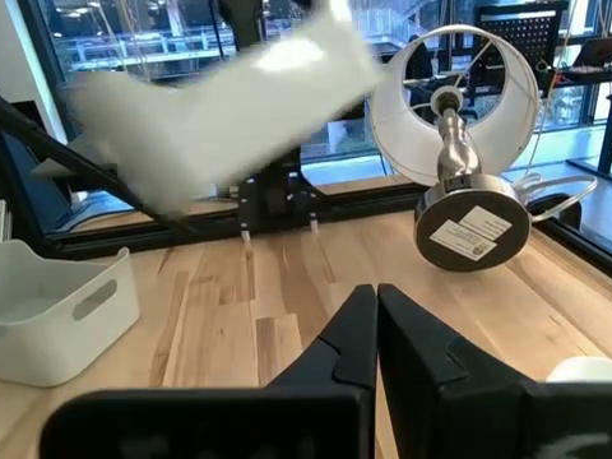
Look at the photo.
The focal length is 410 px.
[request] Give an estimate of the distance between the point at [372, 126] and the point at [175, 49]. Answer in centimetres. Leave out the unit.
[reply] 314.7
[request] What is the distance between the point at [8, 69] and the point at [1, 189], measured point to point? Answer in centimetres. Leave out the unit.
[reply] 310.6
[request] What's the length of the vector from the point at [87, 274] to the point at [153, 361]? Answer in centimetres. Leave out the unit.
[reply] 13.4
[request] Looking at this photo, what's the depth of the point at [8, 69]? Answer in centimetres. Leave out the unit.
[reply] 300.3
[request] Give the depth of the point at [153, 361] relative to the camera. Answer in centimetres. Leave out the unit.
[reply] 41.7
[request] Check which of the point at [87, 274] and the point at [1, 189] is farther from the camera.
[reply] point at [1, 189]
